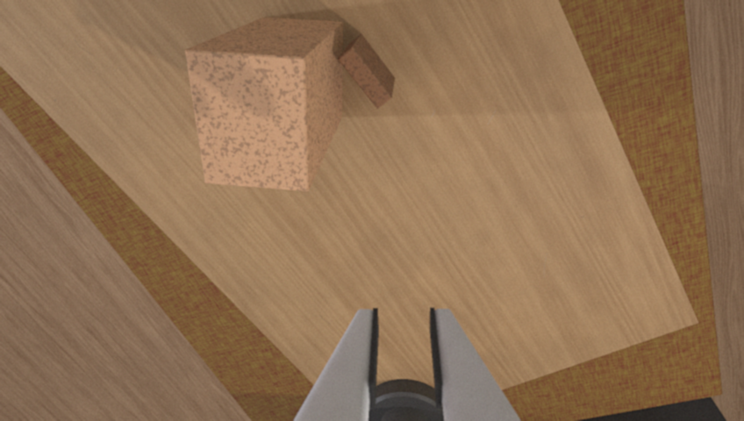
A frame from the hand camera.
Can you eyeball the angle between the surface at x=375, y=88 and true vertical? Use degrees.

about 89°

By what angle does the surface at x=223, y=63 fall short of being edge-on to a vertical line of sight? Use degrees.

about 90°

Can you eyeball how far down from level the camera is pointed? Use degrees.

about 60°

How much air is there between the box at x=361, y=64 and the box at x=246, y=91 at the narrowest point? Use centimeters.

about 0.4 cm

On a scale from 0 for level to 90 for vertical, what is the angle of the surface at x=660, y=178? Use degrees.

about 0°

